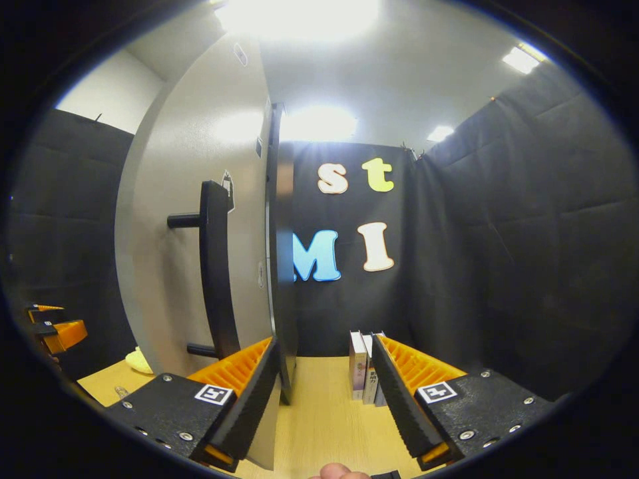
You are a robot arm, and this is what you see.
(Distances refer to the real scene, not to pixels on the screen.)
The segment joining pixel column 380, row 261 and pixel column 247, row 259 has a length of 807 mm.
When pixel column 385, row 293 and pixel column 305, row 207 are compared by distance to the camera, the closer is pixel column 385, row 293.
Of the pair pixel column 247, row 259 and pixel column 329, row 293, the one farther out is pixel column 329, row 293.
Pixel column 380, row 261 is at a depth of 1001 mm.
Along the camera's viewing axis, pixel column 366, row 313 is 920 mm out.
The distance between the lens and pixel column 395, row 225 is 1057 mm.
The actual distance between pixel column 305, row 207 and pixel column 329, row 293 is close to 512 mm.
